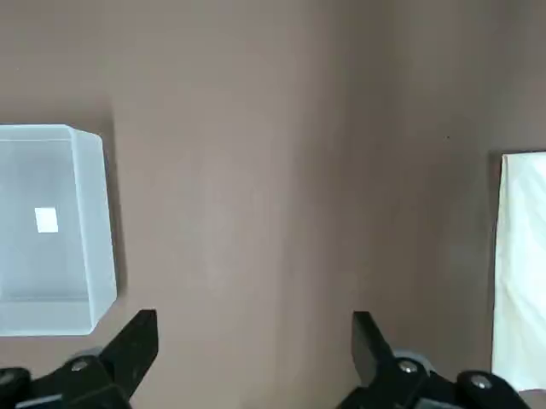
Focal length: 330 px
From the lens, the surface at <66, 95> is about 54.9 cm away.
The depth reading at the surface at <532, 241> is 59.4 cm.
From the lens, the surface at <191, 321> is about 61.3 cm away.
